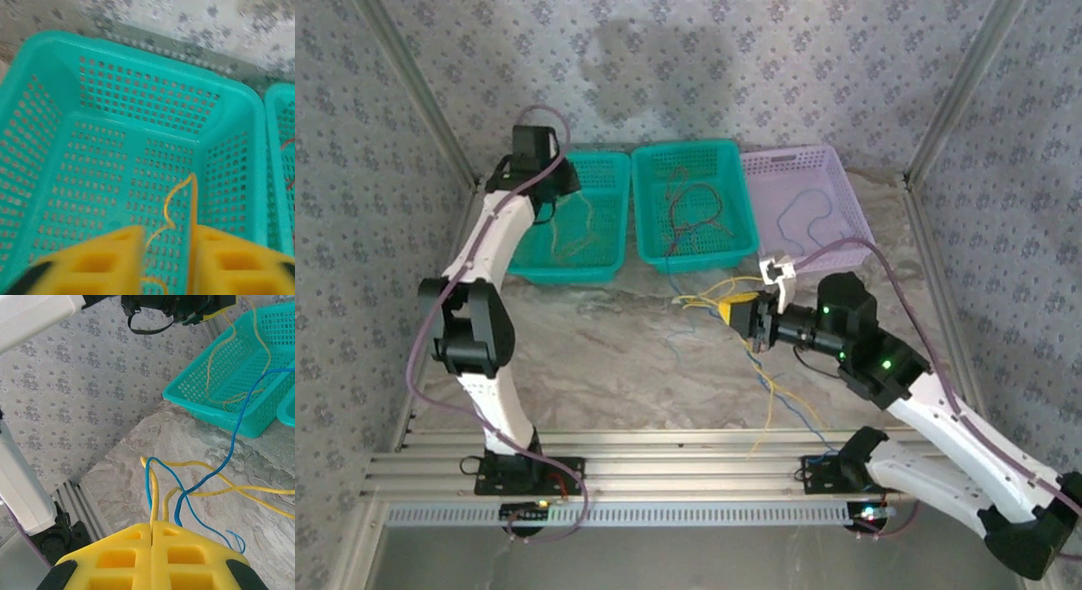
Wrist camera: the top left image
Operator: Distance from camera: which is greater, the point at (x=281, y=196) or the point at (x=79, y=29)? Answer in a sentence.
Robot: Comparing the point at (x=281, y=196) with the point at (x=79, y=29), the object at greater depth is the point at (x=79, y=29).
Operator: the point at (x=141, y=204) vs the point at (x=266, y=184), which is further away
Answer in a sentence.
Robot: Of the point at (x=141, y=204) and the point at (x=266, y=184), the camera is farther from the point at (x=141, y=204).
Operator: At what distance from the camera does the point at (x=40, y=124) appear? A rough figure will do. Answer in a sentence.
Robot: Relative to the camera, the point at (x=40, y=124) sits at a depth of 0.27 meters.
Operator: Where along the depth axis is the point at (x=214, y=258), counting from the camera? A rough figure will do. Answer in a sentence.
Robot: From the lens, the point at (x=214, y=258) is about 0.06 meters away.
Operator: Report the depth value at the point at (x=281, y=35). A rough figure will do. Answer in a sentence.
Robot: From the look of it, the point at (x=281, y=35) is 0.26 meters from the camera.
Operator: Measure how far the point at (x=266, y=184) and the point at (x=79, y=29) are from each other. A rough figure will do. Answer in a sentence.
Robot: Measured point to point, the point at (x=266, y=184) and the point at (x=79, y=29) are 0.29 meters apart.
